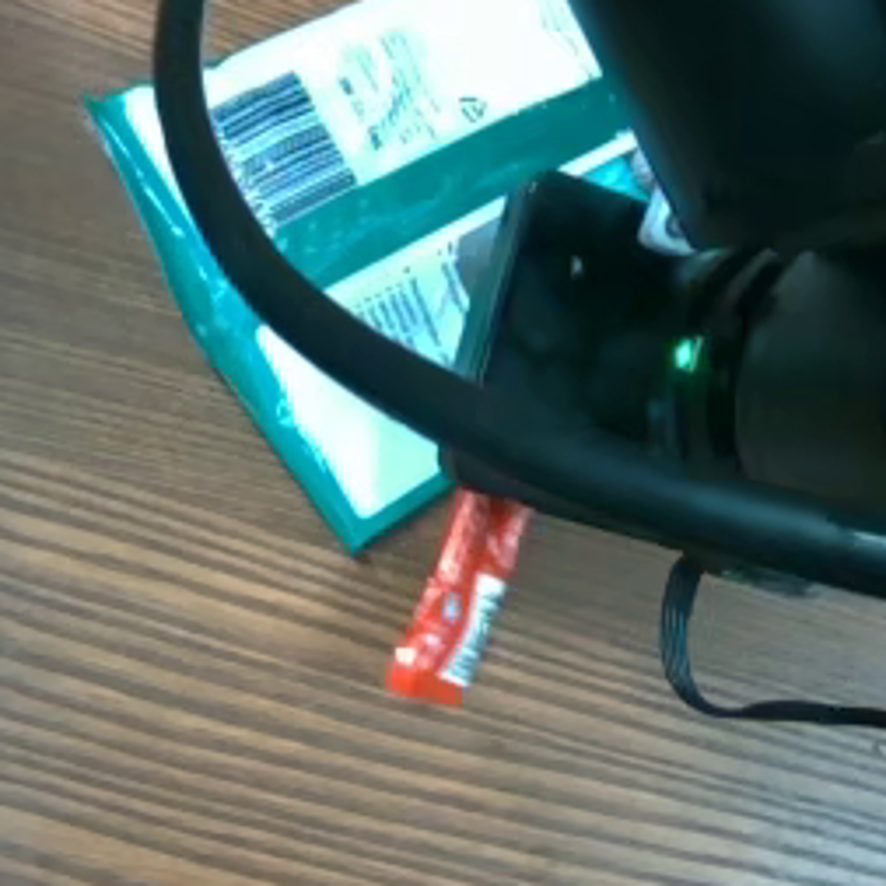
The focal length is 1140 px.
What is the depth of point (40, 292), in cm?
30.8
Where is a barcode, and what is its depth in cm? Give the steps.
Position in the image: (278, 145)
Endpoints: (253, 93), (311, 209)
Apparent span = √((311 - 253)² + (209 - 93)²) = 130 px
Actual span ≈ 3.5 cm
Distance = focal length · actual span / apparent span = 1140 · 3.5 / 130 = 30.7 cm
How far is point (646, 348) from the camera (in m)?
0.212
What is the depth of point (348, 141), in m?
0.317
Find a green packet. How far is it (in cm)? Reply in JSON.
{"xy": [400, 110], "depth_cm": 32.2}
